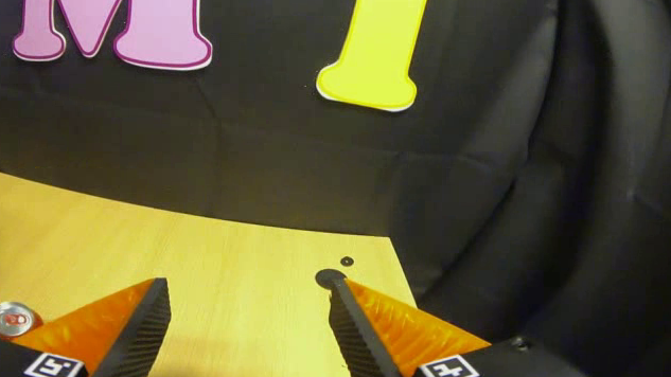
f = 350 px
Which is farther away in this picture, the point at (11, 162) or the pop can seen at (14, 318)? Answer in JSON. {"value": "point at (11, 162)"}
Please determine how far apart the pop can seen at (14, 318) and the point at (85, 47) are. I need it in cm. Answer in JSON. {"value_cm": 43.5}
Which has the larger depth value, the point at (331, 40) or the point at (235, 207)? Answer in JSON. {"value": "point at (235, 207)"}
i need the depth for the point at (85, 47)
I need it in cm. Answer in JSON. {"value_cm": 35.1}
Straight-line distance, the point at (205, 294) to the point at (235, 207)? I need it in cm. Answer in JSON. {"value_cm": 21.1}
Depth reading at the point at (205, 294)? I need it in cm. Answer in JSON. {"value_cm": 45.2}
